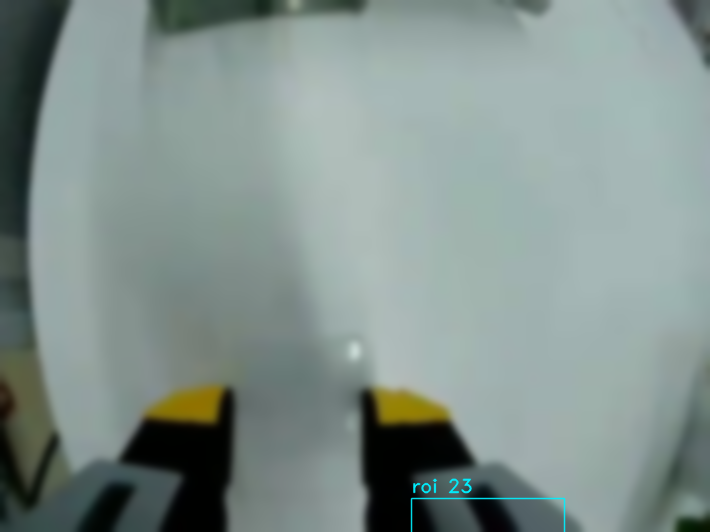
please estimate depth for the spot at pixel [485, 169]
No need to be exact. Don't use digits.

One hundred forty-six millimetres

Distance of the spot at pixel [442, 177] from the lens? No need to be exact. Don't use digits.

One hundred forty-one millimetres

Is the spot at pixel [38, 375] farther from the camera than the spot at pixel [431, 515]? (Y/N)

Y

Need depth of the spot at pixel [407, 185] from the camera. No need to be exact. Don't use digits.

One hundred thirty-eight millimetres

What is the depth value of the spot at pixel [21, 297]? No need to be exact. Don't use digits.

One hundred three millimetres

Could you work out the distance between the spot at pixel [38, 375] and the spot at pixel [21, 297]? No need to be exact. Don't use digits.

Forty-one millimetres

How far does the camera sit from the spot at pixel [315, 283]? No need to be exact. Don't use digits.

One hundred twenty-seven millimetres

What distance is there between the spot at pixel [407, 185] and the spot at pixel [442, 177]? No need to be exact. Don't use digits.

Eighteen millimetres

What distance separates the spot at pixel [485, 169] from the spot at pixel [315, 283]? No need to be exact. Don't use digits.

Ninety-five millimetres

